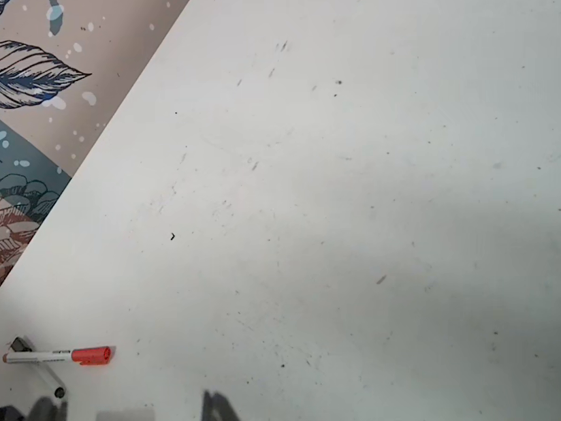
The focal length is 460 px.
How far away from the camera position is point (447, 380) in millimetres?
323

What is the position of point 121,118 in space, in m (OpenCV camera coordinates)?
(-0.221, -0.120, 0.615)

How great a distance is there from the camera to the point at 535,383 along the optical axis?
12.14 inches

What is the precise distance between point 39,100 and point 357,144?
45.0cm

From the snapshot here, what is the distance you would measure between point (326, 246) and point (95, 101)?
460 millimetres

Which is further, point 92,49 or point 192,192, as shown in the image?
point 92,49

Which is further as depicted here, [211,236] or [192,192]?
[192,192]

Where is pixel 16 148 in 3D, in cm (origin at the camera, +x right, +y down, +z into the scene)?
(-37.5, -8.0, 58.8)

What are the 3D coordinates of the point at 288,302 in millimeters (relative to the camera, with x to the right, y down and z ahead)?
(2, 65, 383)

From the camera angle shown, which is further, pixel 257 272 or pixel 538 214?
pixel 257 272

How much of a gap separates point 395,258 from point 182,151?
257 mm

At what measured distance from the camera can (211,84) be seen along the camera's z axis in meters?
0.561

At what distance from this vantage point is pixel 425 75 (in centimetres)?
43.4

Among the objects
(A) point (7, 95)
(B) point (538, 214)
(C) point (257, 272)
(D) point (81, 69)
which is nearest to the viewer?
(B) point (538, 214)

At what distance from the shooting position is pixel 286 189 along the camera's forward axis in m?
0.435

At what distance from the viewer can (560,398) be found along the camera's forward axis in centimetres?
30.2

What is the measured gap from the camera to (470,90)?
0.410m

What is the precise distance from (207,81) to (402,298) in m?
0.336

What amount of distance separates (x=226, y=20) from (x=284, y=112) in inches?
8.26

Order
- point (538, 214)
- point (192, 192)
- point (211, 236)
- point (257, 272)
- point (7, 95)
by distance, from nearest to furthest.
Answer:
point (538, 214) → point (257, 272) → point (211, 236) → point (192, 192) → point (7, 95)

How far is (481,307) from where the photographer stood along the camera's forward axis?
335mm

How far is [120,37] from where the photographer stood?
0.682 meters

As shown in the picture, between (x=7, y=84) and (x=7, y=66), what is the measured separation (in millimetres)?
23
